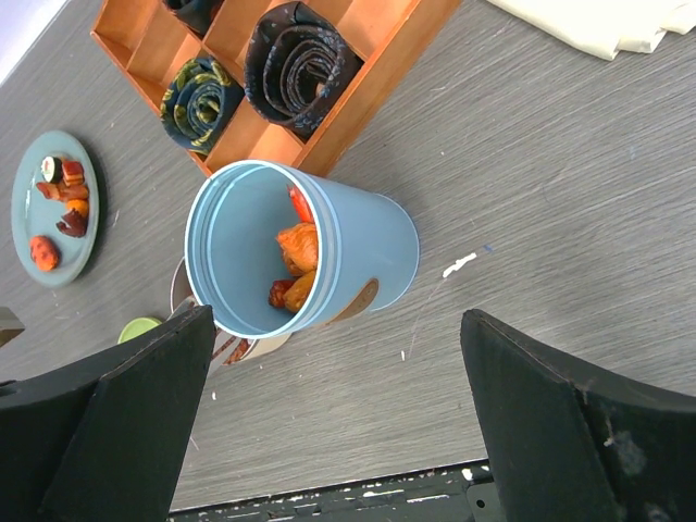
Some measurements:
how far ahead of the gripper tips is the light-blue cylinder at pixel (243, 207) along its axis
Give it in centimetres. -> 13.8 centimetres
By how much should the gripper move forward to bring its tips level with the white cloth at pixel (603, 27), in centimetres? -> 21.6 centimetres
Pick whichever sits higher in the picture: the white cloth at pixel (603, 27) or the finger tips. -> the white cloth at pixel (603, 27)
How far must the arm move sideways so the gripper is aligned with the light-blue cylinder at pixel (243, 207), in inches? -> left by 2.6 inches
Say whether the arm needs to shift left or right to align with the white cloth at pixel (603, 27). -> right
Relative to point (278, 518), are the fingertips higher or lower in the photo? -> higher
